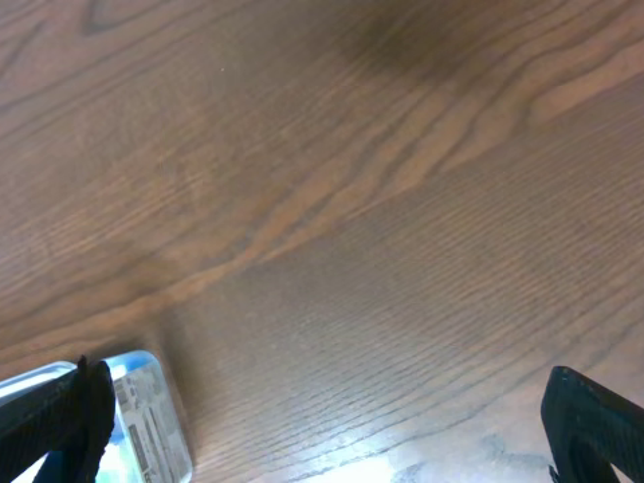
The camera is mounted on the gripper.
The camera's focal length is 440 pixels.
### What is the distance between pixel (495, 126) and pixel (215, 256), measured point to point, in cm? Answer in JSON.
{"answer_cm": 23.1}

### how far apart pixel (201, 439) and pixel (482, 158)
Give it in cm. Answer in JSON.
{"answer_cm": 30.1}

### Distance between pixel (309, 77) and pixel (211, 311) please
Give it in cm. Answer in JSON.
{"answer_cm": 19.8}

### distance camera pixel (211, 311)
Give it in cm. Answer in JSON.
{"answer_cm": 34.5}

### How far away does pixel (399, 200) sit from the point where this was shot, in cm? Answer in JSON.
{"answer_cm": 31.7}

